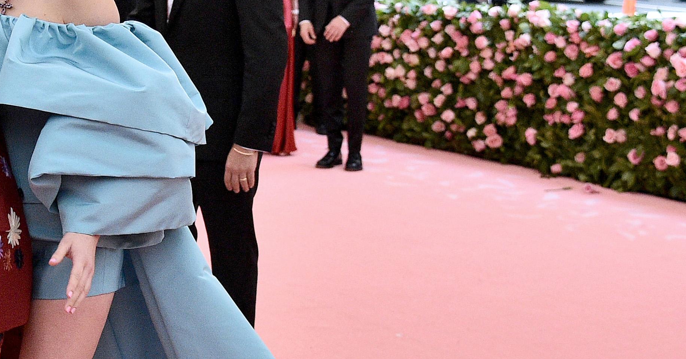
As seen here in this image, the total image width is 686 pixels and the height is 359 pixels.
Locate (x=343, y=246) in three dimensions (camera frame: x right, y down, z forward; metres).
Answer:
(0.00, 0.31, 5.69)

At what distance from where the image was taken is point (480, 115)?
316 inches

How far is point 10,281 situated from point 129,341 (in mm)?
456

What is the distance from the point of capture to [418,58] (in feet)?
27.5

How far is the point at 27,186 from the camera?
201 cm

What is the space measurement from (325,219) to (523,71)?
2.12 m

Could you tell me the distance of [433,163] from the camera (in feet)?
26.2

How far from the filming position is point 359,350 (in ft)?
13.8

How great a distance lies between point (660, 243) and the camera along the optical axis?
5970 mm

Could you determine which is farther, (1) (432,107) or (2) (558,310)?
(1) (432,107)

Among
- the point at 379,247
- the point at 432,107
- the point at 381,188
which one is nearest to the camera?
the point at 379,247

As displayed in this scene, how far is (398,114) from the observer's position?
28.7 feet

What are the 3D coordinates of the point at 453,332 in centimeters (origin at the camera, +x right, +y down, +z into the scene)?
(40, 56, 447)

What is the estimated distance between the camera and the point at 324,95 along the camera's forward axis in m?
7.74

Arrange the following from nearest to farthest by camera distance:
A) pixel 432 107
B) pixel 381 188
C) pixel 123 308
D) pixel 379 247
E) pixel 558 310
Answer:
pixel 123 308 < pixel 558 310 < pixel 379 247 < pixel 381 188 < pixel 432 107

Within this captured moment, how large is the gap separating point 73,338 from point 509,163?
6.15 metres

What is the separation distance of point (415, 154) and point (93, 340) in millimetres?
6293

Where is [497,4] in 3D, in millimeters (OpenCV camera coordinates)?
(1205, -1380, 9756)

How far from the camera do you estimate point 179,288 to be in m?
2.17

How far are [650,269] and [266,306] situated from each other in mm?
1827

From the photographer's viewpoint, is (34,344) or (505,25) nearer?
(34,344)

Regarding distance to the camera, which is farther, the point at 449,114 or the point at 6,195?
the point at 449,114

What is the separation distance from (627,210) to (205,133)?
4.56 meters
